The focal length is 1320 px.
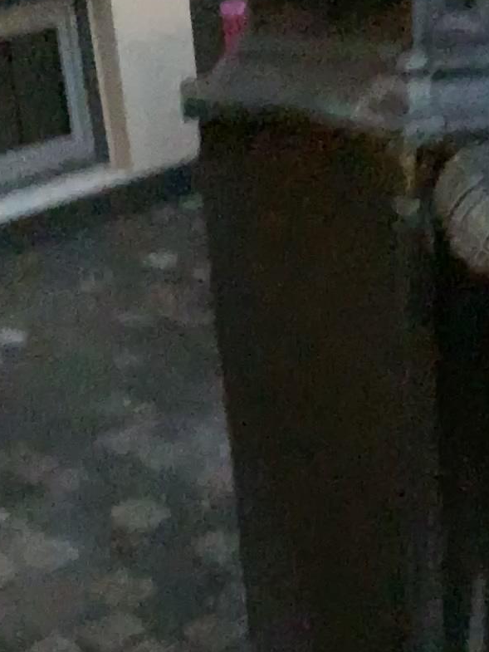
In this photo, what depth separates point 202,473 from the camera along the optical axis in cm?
251

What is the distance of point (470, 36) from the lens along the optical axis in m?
1.03

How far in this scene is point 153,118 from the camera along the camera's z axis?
14.0 ft

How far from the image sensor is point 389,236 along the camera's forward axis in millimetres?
1058

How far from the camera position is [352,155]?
3.46 ft

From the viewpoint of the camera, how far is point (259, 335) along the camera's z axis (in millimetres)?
1191

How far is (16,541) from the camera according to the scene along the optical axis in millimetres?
2364

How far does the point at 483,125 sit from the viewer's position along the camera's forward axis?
0.98 m

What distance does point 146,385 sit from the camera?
293cm
